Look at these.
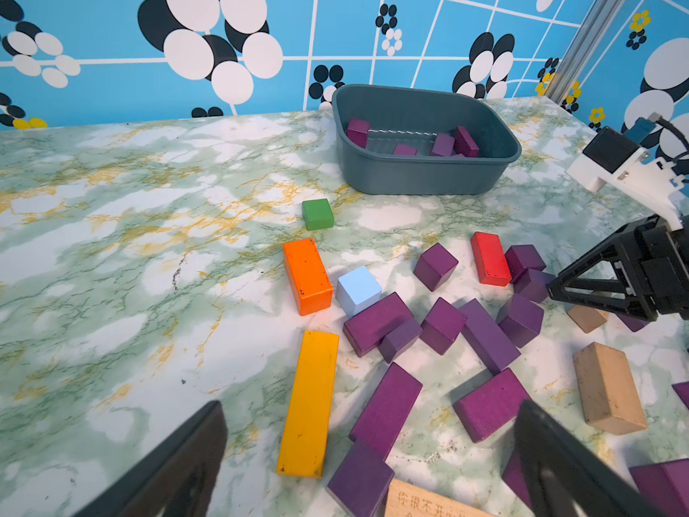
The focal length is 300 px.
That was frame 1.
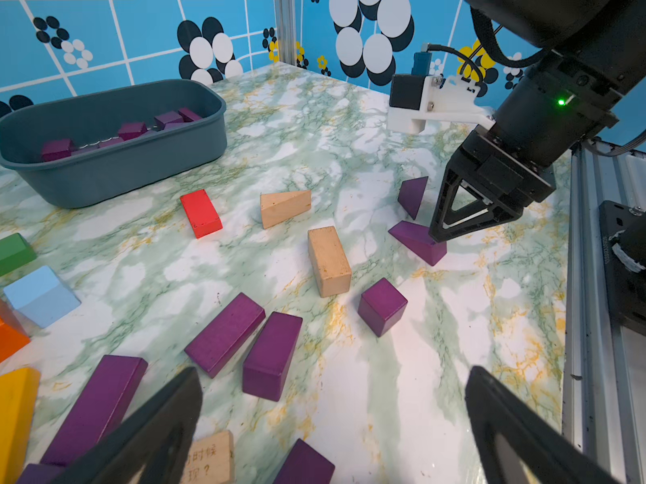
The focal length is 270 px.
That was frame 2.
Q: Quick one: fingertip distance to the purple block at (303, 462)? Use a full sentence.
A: The purple block at (303, 462) sits 12.1 centimetres from the gripper's fingertips.
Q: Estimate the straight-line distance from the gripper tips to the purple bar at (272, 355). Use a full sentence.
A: The purple bar at (272, 355) sits 12.4 centimetres from the gripper's fingertips.
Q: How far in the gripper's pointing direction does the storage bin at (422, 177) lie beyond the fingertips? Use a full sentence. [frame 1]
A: Along the tool axis, the storage bin at (422, 177) sits beyond the tool tip by 29.6 centimetres.
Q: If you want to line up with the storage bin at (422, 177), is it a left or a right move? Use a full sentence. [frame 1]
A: To line up with the storage bin at (422, 177), the gripper must shift right.
